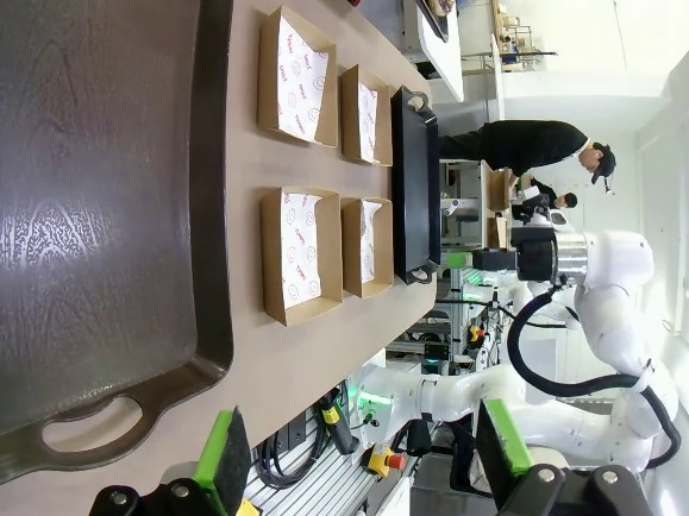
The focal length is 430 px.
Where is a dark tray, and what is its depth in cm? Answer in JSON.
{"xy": [417, 194], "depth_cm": 92.1}
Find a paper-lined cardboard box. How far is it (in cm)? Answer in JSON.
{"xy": [298, 98], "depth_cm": 48.3}
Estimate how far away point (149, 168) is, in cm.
28.8
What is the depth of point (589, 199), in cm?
381.3
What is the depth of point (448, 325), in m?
2.433
